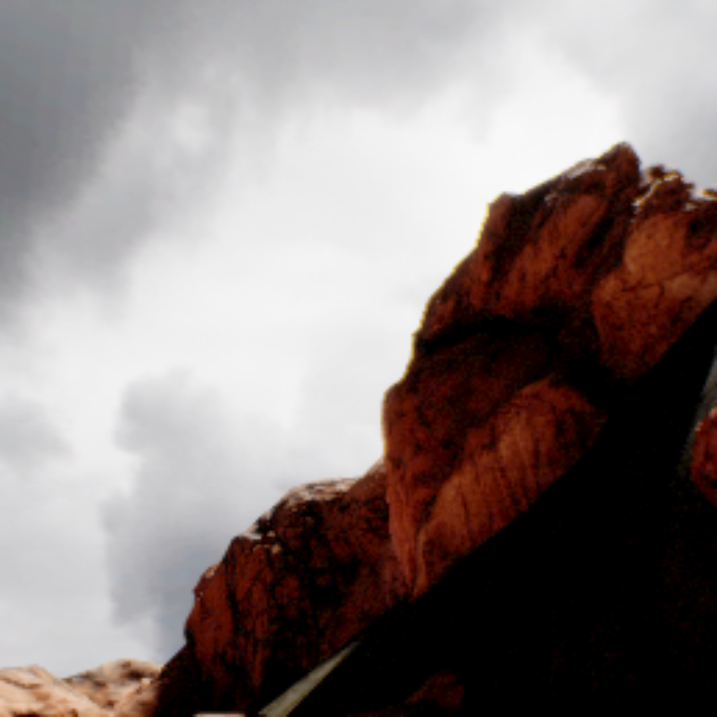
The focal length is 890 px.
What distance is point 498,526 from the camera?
22.4 metres

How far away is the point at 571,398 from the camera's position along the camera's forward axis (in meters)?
22.2

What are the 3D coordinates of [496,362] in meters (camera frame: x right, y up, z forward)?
(3.53, -0.32, 24.97)

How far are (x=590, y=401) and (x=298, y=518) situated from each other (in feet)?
81.1

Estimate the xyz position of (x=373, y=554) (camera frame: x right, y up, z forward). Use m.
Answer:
(0.59, -9.18, 40.49)

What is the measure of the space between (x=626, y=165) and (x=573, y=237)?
7.70ft

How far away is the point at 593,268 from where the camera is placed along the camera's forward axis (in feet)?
76.2

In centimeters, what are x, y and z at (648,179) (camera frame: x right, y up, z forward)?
(692, 411, 2428)

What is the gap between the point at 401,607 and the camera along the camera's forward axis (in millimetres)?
24823

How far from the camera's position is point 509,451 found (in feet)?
74.0

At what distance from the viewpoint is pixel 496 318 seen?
25774 millimetres

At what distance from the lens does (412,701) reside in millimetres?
16717

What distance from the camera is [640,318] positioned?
69.4ft

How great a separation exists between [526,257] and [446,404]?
427cm

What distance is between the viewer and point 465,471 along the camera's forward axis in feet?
76.0
